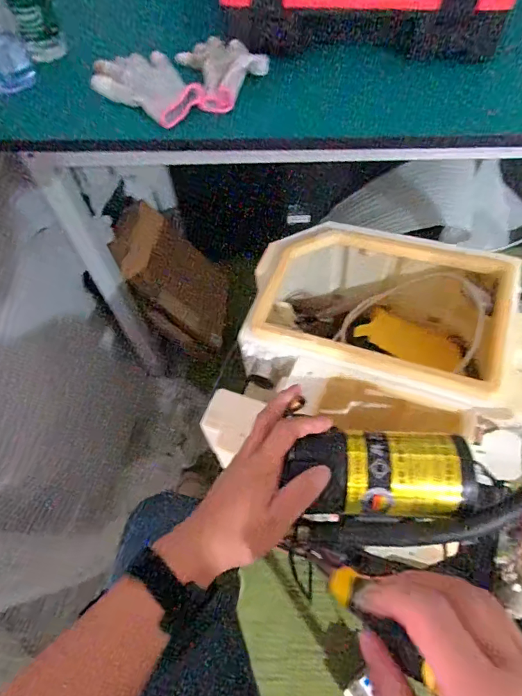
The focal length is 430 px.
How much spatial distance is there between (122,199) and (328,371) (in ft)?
2.777

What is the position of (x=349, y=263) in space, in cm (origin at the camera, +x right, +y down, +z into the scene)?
(14.6, -13.9, 71.1)

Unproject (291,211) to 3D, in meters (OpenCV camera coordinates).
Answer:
(0.092, -0.415, 1.309)

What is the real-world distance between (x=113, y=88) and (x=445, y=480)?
617 mm

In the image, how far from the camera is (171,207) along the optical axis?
1.264m

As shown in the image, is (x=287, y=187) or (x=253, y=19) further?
(x=287, y=187)

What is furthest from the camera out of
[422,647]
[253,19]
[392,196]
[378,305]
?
[392,196]

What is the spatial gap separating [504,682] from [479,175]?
1177 mm

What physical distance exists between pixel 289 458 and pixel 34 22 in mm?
718

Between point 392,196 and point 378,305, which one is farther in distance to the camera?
point 392,196

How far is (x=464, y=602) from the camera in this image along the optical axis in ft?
0.695

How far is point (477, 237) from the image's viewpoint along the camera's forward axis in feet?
4.148

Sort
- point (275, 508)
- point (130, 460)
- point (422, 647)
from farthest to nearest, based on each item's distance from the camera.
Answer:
point (130, 460) → point (275, 508) → point (422, 647)

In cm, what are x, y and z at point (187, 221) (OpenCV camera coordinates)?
(-22.5, -38.6, 131.1)

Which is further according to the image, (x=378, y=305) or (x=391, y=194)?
(x=391, y=194)

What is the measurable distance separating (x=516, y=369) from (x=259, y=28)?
1.798 feet

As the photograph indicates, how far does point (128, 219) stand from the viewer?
1.103m

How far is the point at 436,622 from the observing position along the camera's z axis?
0.657ft

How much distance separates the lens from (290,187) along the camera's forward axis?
1.280 m

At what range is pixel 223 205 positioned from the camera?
1307 millimetres

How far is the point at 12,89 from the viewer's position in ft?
1.995

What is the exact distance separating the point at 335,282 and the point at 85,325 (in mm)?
531

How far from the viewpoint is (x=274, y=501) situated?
1.131 feet
